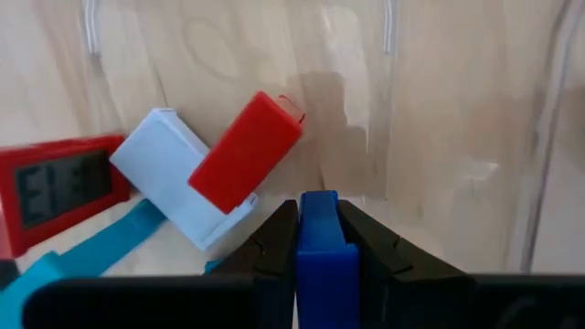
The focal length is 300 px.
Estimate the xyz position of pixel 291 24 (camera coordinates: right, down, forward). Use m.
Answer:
(0.000, -0.064, 0.136)

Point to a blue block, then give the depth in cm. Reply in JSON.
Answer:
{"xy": [318, 239], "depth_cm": 7.6}

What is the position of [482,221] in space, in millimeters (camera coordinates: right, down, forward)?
(96, 30, 148)

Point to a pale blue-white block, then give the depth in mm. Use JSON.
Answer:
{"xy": [174, 175], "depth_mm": 133}

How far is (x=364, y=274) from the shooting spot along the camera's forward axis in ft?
0.24

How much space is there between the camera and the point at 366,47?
0.14 meters

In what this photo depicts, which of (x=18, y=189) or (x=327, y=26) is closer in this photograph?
(x=18, y=189)

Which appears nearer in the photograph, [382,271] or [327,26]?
[382,271]

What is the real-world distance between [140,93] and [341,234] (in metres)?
0.12

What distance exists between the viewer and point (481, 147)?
0.14m

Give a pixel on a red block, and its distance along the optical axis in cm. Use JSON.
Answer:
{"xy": [244, 150], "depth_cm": 8.2}

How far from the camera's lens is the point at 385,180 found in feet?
0.48

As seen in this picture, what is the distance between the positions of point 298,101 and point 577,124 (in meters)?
0.13

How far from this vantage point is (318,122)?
0.14m

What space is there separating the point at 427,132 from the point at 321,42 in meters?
0.07

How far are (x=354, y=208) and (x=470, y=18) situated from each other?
10.4 cm

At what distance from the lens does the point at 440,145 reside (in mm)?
142

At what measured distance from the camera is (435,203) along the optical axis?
0.15 meters

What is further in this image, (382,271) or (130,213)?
(130,213)

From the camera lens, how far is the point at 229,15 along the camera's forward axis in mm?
138
